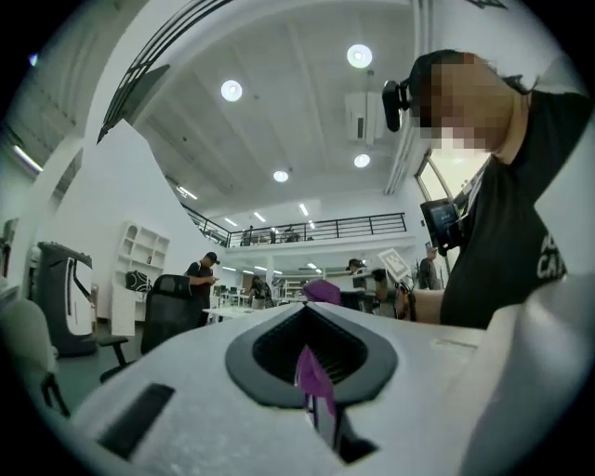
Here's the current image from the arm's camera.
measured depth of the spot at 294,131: 427 cm
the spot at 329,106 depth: 339 cm
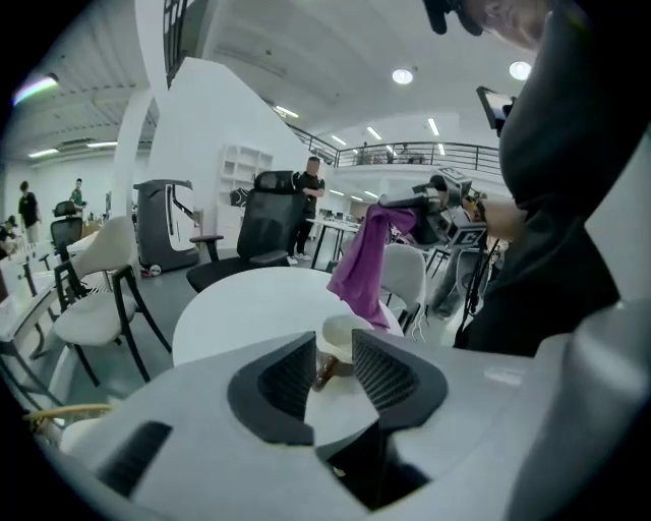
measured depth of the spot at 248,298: 36 cm
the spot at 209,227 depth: 253 cm
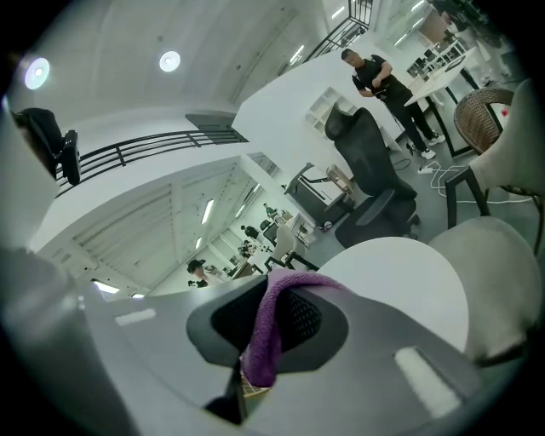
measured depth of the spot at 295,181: 221 cm
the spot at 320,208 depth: 221 cm
